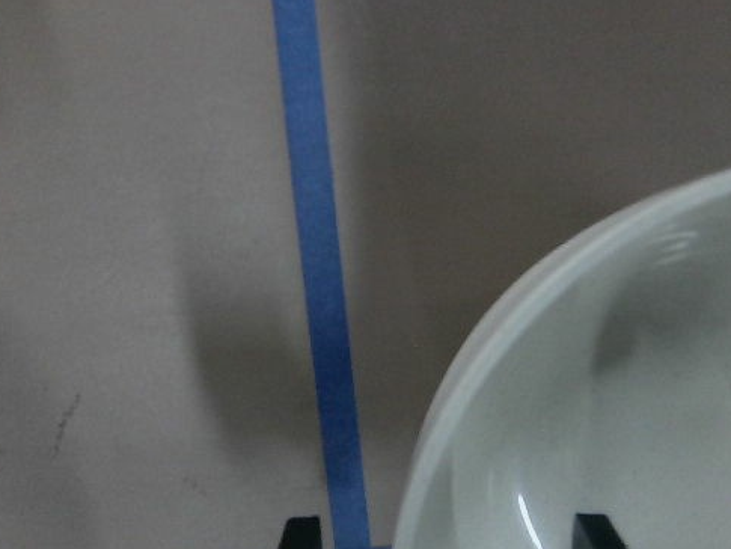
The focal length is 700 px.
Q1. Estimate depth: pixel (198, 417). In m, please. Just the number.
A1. 0.180

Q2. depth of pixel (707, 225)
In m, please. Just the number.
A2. 0.175

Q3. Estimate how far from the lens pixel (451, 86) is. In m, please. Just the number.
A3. 0.169

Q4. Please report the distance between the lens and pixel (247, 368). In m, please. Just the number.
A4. 0.179

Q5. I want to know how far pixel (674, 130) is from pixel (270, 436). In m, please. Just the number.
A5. 0.129

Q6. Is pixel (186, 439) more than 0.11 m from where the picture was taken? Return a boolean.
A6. True

